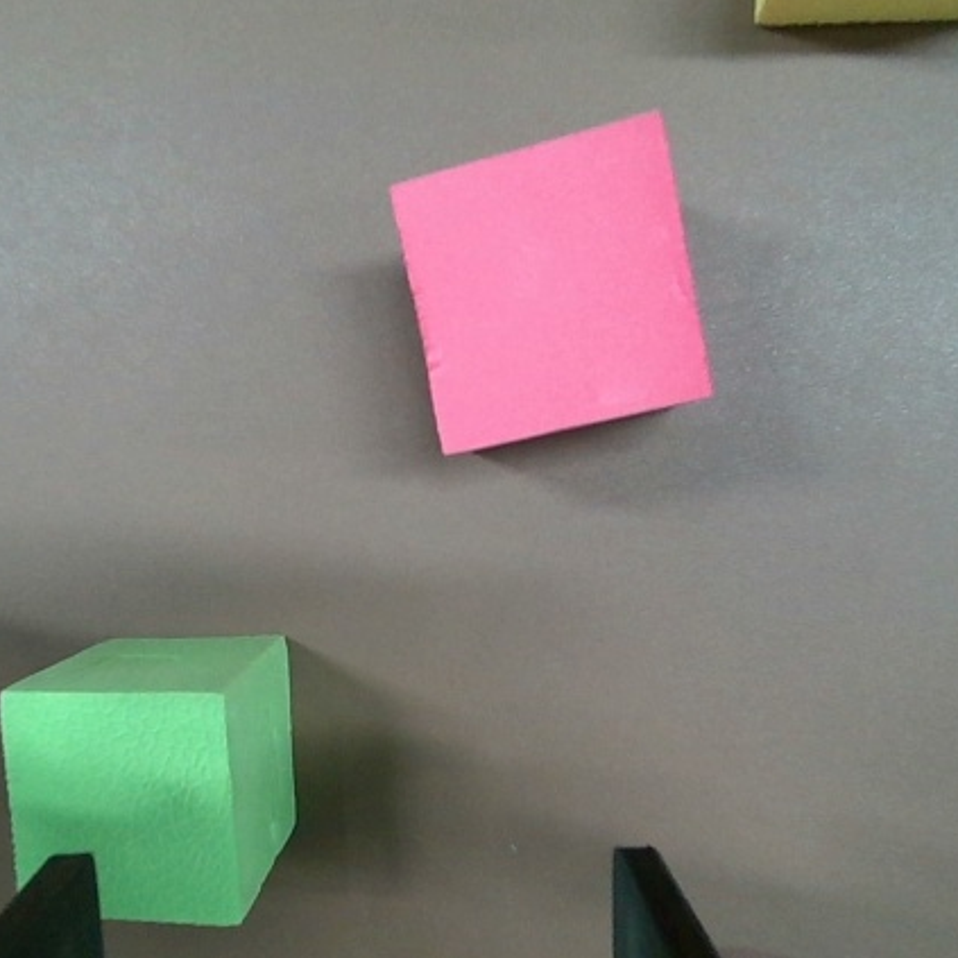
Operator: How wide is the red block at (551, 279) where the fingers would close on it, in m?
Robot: 0.057 meters.
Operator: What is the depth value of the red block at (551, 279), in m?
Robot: 0.183 meters.
